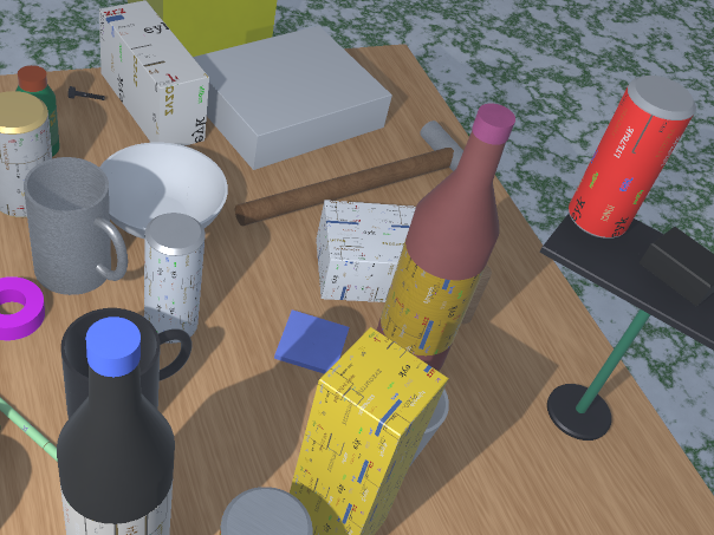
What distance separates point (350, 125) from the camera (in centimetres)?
112.1

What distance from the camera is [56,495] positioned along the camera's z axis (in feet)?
2.432

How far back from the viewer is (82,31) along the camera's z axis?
2.360 metres

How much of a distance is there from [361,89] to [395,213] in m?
0.231

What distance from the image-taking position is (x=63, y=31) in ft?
7.694

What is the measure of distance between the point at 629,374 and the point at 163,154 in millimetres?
561

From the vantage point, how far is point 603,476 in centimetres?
86.1

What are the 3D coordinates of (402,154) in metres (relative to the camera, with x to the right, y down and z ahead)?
(0.057, -0.143, 1.138)

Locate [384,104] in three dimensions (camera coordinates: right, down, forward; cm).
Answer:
(3.5, -20.5, 113.4)

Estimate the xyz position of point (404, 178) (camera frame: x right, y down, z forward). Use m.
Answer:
(0.058, -0.107, 1.090)

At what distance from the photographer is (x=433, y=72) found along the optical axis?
8.274 feet

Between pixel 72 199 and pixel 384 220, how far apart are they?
32.3 centimetres

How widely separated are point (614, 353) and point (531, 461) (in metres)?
0.129

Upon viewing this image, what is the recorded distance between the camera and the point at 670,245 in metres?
0.744

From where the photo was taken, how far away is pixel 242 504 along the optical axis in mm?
636

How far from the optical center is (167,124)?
1031 mm

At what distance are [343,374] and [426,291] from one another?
8.30 inches
